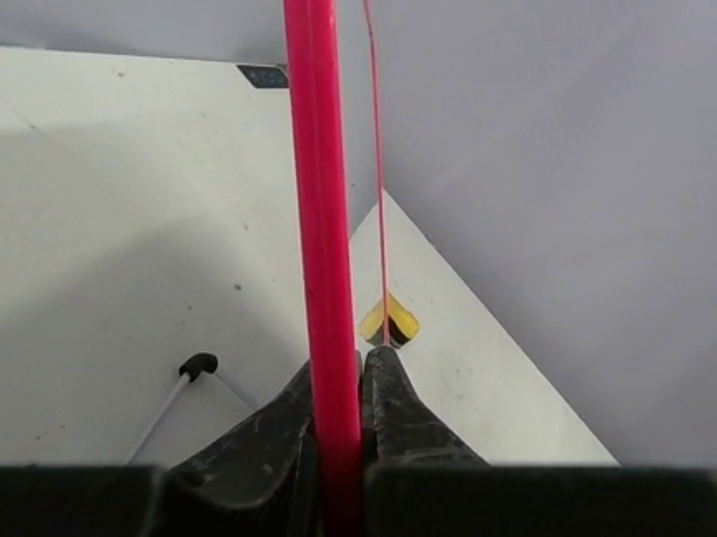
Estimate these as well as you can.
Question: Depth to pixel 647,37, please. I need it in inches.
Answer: ~28.8 in

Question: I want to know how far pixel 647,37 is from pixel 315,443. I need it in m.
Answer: ~0.778 m

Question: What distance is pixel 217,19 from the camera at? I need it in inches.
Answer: ~24.7 in

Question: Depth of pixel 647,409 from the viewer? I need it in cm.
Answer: ~83.7 cm

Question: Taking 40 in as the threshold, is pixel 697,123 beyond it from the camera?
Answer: nope

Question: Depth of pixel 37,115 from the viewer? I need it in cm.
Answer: ~42.0 cm

